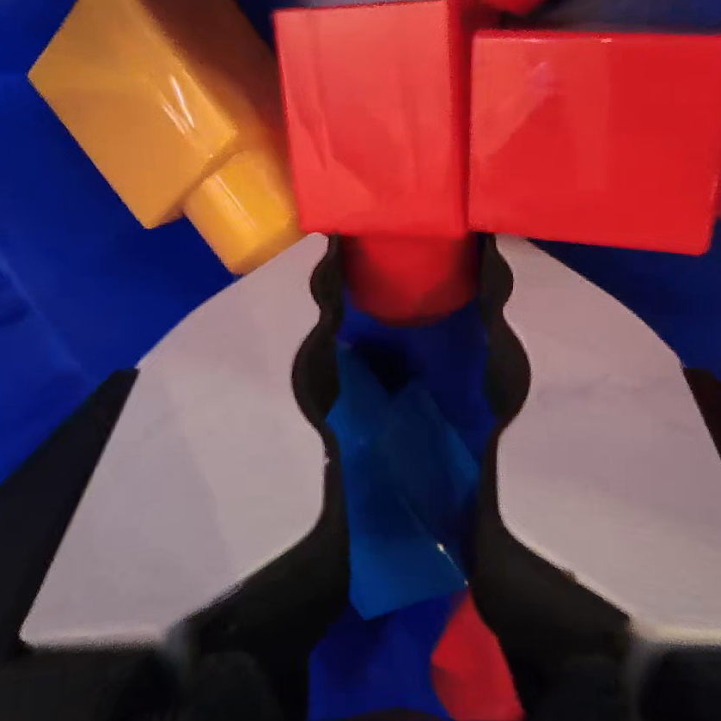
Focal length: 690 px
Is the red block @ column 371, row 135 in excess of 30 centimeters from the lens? no
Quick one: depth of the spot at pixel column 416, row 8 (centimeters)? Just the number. 9.9
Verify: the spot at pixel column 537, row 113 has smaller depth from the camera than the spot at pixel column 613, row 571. no
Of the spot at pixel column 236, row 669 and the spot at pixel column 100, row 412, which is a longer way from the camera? spot at pixel column 100, row 412
